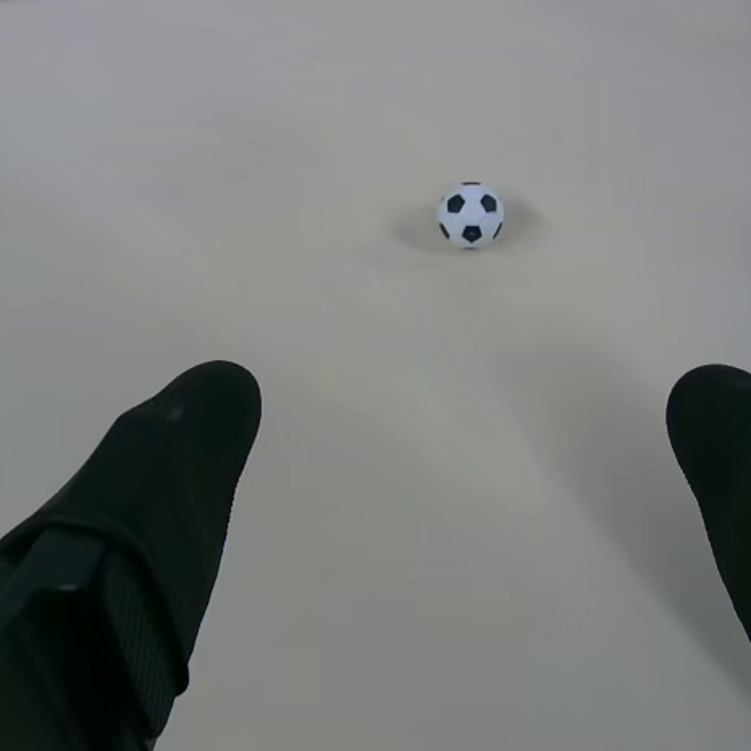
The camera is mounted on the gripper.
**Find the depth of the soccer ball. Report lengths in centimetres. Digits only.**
22.3

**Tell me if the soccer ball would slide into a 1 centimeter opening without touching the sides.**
no

